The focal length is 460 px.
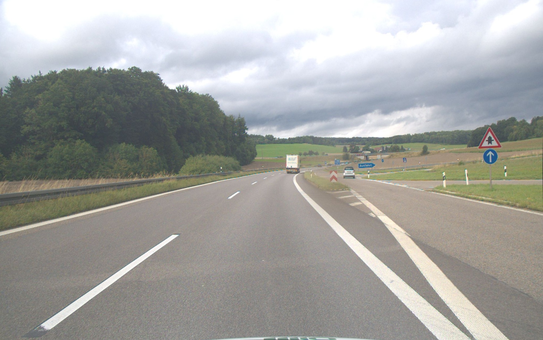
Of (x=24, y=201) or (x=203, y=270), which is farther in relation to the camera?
(x=24, y=201)

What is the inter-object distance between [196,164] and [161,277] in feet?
166

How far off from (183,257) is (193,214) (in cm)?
705

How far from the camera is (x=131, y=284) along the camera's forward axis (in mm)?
6008

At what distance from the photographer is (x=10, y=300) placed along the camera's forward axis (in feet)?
17.0

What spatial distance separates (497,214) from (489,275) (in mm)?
9008

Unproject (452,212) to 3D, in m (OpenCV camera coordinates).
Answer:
(5.90, 1.45, 15.23)

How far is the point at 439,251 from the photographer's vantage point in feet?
27.8

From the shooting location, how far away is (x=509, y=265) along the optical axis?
283 inches

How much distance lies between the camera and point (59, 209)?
1373cm

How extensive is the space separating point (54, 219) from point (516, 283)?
38.9ft

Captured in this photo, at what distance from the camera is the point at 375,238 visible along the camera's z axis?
10007mm

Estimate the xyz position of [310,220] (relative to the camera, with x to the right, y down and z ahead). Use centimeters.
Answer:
(99, 149, 1329)

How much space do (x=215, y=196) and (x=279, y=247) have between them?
1499cm

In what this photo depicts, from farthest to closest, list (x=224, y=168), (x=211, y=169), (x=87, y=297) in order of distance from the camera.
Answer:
1. (x=224, y=168)
2. (x=211, y=169)
3. (x=87, y=297)

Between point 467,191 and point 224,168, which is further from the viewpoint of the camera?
point 224,168

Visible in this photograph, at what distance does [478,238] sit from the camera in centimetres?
983

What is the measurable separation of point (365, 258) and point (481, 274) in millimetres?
1886

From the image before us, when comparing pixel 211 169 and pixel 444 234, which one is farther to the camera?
pixel 211 169

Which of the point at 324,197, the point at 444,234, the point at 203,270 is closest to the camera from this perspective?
the point at 203,270

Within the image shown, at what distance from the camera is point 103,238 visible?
971cm

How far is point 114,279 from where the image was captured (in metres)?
6.25

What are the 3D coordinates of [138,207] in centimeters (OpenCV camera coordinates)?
(-512, 144, 1703)
